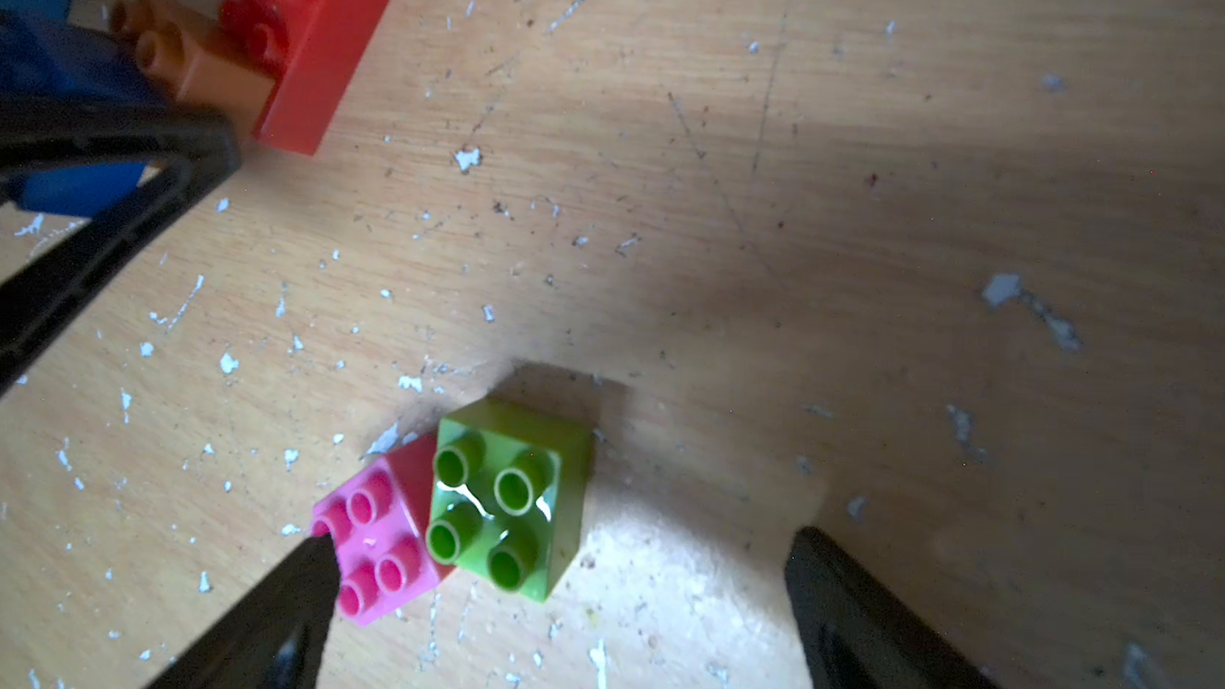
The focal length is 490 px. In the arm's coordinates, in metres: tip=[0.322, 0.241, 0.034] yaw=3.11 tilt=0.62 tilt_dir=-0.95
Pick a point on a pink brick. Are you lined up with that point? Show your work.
Pink brick: pixel (373, 548)
Where the gripper would land if it went straight down: (573, 529)
Gap right in the image ≈ -0.052 m
Gap up in the image ≈ -0.013 m
Image right, in the arm's axes = (cos(yaw), sin(yaw)) = (cos(3.11), sin(3.11)) = (-1.000, 0.032)
Image up, in the arm's axes = (-sin(yaw), cos(yaw)) = (-0.032, -1.000)
Move = gap right × image right + gap up × image up = -0.052 × (-1.000, 0.032) + (-0.013) × (-0.032, -1.000) = (0.052, 0.011) m
Target = tip + move = (0.322, 0.241) + (0.052, 0.011) = (0.374, 0.252) m
Distance to move = √(0.052² + 0.011²) = 0.053 m
Lined up (within 0.02 m)? 0.053 ≥ 0.02, so no
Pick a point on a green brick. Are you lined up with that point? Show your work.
Green brick: pixel (511, 497)
Where the gripper would land if it went straight down: (573, 529)
Gap right in the image ≈ -0.010 m
Gap up in the image ≈ 0.008 m
Image right, in the arm's axes = (cos(yaw), sin(yaw)) = (cos(3.11), sin(3.11)) = (-1.000, 0.032)
Image up, in the arm's axes = (-sin(yaw), cos(yaw)) = (-0.032, -1.000)
Move = gap right × image right + gap up × image up = -0.010 × (-1.000, 0.032) + 0.008 × (-0.032, -1.000) = (0.010, -0.008) m
Target = tip + move = (0.322, 0.241) + (0.010, -0.008) = (0.332, 0.233) m
Distance to move = √(0.010² + (-0.008)²) = 0.013 m
Lined up (within 0.02 m)? 0.013 < 0.02, so yes
